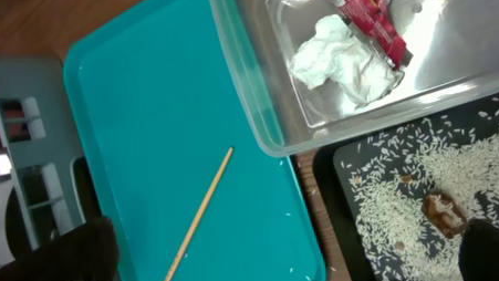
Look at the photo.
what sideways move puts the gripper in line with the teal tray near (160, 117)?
169 mm left
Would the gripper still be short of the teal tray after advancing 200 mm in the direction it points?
yes
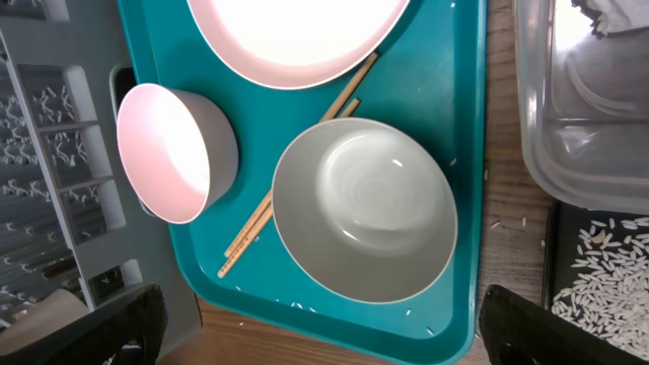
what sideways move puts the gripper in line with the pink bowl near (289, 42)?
24 mm left
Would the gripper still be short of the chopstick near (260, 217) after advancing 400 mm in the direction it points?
no
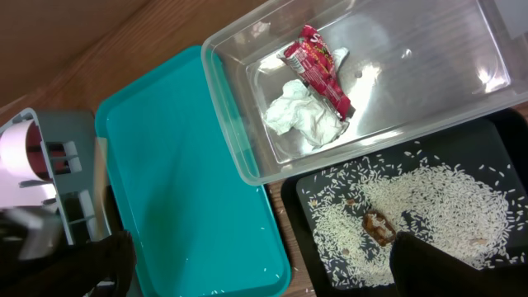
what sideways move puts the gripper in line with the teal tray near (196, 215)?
113 mm left
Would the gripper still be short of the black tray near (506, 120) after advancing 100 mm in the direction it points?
yes
